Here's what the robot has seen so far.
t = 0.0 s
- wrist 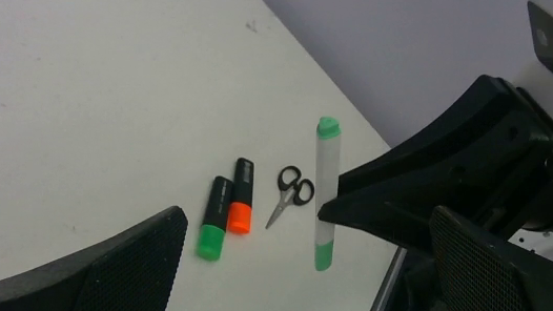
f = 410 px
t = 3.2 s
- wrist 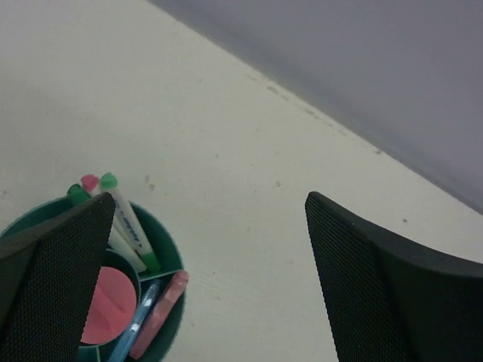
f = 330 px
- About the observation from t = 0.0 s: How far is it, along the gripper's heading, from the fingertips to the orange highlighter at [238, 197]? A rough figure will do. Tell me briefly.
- That'd be 22 cm.
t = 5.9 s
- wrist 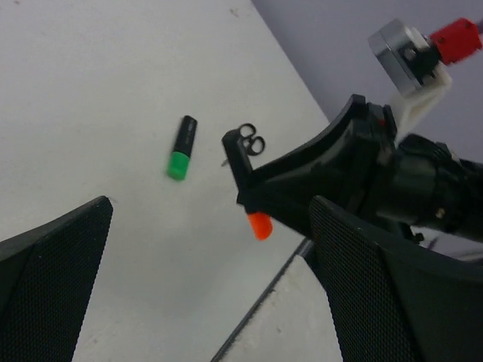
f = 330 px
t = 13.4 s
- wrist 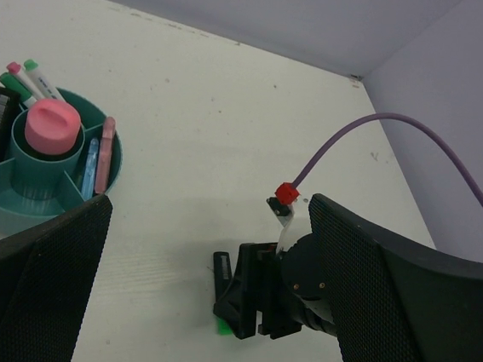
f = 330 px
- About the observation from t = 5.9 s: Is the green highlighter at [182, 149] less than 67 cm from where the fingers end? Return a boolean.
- true
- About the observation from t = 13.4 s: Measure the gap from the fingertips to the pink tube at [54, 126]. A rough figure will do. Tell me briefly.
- roughly 19 cm
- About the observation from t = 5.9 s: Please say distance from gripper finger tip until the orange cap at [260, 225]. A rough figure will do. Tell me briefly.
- Something like 16 cm.
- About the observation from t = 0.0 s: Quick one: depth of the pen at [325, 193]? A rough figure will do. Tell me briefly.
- 23 cm.
